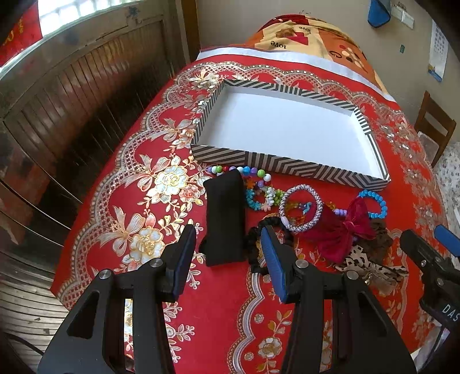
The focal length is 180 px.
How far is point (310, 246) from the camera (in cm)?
19.8
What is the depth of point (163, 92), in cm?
40.4
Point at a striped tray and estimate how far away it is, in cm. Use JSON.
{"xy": [206, 153], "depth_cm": 24.7}
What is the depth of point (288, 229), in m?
0.197
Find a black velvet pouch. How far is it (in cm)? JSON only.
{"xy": [222, 244], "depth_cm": 18.2}
